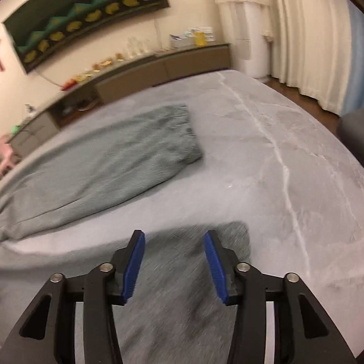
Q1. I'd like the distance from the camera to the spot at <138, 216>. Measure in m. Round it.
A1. about 0.19 m

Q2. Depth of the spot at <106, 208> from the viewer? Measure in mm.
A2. about 207 mm

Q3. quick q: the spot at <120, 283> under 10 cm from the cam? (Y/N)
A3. Y

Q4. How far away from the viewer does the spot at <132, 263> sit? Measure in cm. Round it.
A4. about 8 cm

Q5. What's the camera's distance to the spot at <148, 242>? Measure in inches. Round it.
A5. about 7 in

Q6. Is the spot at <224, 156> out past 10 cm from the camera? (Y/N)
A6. Y

